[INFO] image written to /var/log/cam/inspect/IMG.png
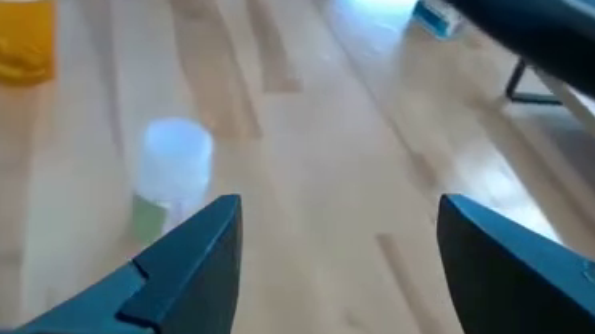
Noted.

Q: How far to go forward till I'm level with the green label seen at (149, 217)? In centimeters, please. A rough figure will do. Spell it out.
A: Twelve centimetres.
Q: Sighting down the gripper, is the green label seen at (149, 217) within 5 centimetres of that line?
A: Nope.
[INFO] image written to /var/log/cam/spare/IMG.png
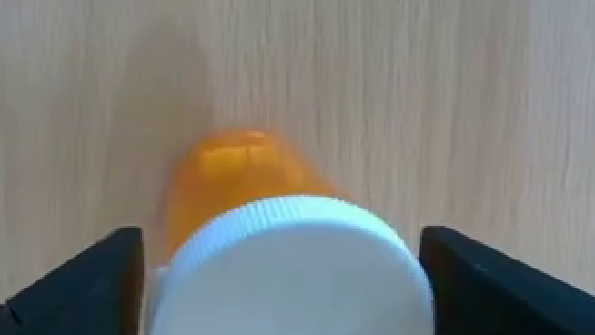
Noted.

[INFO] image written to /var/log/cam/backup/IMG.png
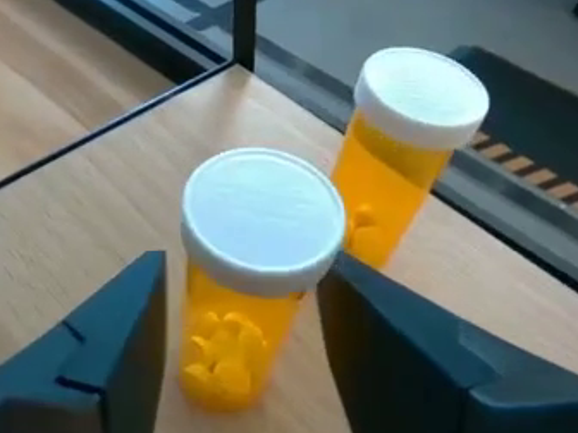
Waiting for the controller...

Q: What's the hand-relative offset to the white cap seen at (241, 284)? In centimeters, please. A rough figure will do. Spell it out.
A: Left: one centimetre; up: one centimetre; back: two centimetres.
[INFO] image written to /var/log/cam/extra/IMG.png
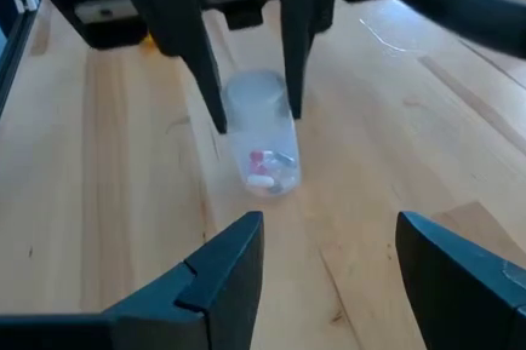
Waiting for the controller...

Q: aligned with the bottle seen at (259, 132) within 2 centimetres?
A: Nope.
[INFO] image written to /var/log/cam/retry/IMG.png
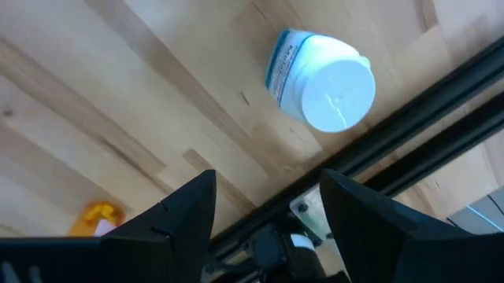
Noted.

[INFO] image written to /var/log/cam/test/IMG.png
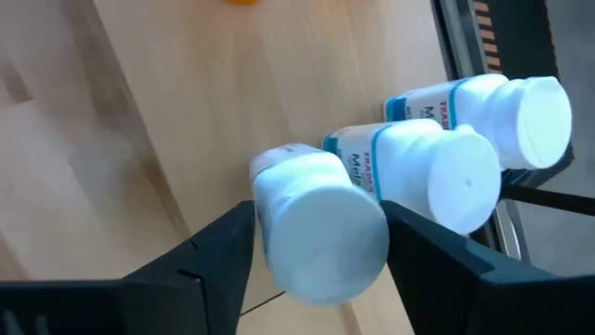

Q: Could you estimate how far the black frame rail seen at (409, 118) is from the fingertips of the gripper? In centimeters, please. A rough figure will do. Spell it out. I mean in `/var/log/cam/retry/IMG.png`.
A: Twenty centimetres.
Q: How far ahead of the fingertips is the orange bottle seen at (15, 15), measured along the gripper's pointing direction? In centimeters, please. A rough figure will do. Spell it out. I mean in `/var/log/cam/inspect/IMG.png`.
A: Twenty centimetres.
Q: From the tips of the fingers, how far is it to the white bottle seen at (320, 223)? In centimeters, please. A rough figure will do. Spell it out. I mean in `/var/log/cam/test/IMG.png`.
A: Two centimetres.
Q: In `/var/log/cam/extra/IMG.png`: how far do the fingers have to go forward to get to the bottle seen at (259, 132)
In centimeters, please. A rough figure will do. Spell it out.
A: Nine centimetres.
